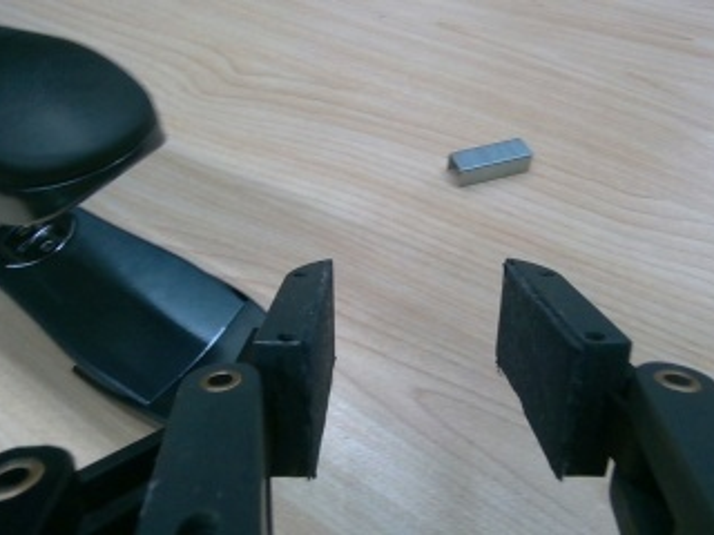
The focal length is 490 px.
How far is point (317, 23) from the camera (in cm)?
30.0
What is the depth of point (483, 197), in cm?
20.9
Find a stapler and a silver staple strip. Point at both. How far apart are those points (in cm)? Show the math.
Stapler: pixel (30, 117), depth ≈ 7.9 cm
Silver staple strip: pixel (496, 161), depth ≈ 20.8 cm
Difference in the image plane ≈ 11.1 cm
Depth difference = 20.8 - 7.9 = 12.9 cm
Total distance = √(difference in the image plane² + depth difference²) = √(11.1² + 12.9²) = 17.0 cm
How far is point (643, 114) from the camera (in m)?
0.244
